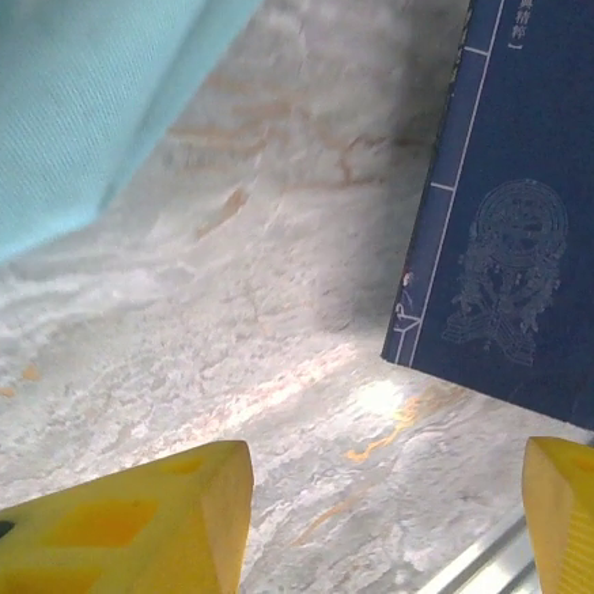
The matt cloth pencil case at <59, 79> lies at roughly 100mm from the camera.
To face the matt cloth pencil case at <59, 79> head-on, the hand should translate 61mm left and 60mm up.
